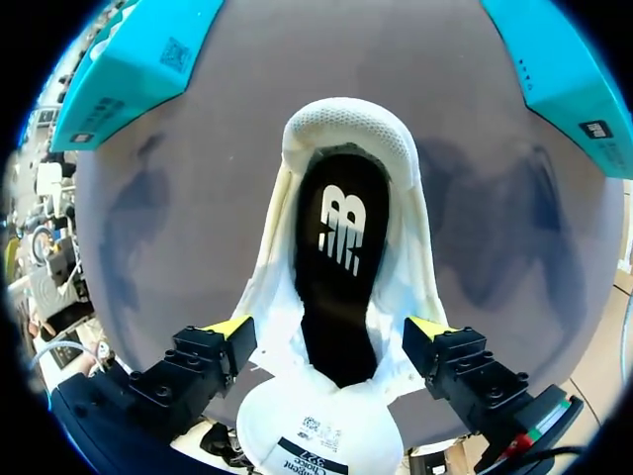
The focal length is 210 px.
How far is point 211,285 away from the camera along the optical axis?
204mm

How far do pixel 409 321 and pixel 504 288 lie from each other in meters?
0.17

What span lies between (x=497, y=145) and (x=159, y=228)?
0.39 metres

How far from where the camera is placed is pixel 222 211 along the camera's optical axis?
0.18m

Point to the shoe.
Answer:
(347, 130)

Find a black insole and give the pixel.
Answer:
[331, 328]

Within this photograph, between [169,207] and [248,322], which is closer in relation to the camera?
[248,322]

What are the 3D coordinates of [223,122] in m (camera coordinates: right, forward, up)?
(-0.107, 0.162, 0.121)

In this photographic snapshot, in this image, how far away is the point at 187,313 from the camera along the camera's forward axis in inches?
8.71

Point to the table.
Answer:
(197, 197)

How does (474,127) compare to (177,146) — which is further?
(177,146)

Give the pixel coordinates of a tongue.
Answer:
(319, 435)

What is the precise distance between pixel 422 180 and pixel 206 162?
0.679 ft

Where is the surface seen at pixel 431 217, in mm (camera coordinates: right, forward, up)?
(88, 165, 23)

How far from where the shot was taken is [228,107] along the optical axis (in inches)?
6.22

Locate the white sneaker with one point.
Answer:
(347, 149)

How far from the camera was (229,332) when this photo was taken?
0.267 ft

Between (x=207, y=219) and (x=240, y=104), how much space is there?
0.12 meters

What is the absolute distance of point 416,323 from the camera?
9.3 centimetres

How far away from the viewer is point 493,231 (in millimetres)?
160

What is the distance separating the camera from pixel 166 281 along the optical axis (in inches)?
8.43

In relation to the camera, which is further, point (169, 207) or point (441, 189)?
point (169, 207)
